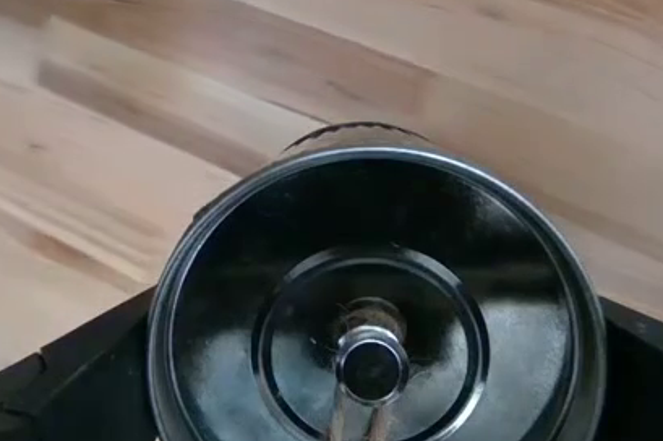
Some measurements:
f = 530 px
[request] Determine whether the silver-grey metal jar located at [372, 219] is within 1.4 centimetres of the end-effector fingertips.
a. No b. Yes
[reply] a
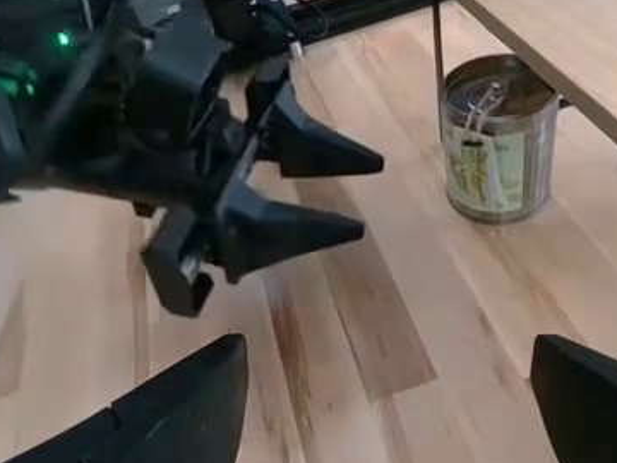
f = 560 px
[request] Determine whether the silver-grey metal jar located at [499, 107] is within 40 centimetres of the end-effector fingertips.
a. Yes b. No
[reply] a
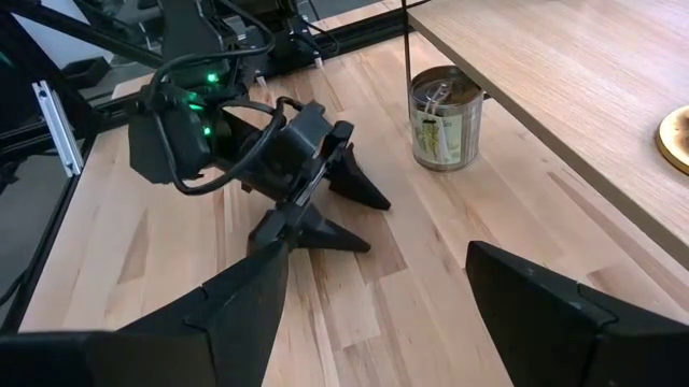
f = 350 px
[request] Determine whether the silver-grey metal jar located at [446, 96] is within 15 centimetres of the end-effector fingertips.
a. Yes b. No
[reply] b
